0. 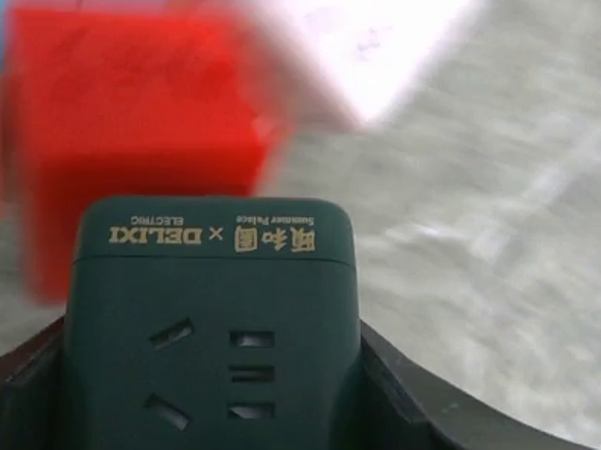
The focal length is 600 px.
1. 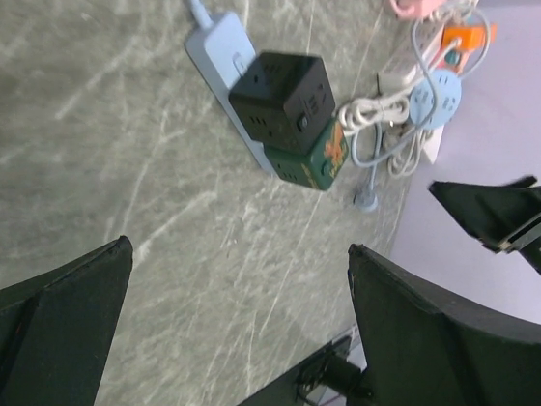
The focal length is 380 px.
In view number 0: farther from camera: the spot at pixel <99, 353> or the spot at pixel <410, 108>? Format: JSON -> {"value": "spot at pixel <410, 108>"}
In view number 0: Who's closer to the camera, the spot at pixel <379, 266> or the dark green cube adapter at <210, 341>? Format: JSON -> {"value": "dark green cube adapter at <210, 341>"}
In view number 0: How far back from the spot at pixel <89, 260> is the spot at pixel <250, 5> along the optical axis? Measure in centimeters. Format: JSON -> {"value_cm": 5.3}
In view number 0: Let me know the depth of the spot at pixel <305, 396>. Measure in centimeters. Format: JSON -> {"value_cm": 10.4}
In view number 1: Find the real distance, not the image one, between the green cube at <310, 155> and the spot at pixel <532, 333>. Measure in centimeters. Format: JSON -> {"value_cm": 27.6}
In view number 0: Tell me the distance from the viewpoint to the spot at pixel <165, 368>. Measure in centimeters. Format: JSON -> {"value_cm": 10.3}
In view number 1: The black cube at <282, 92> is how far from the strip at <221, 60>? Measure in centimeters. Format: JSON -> {"value_cm": 5.7}
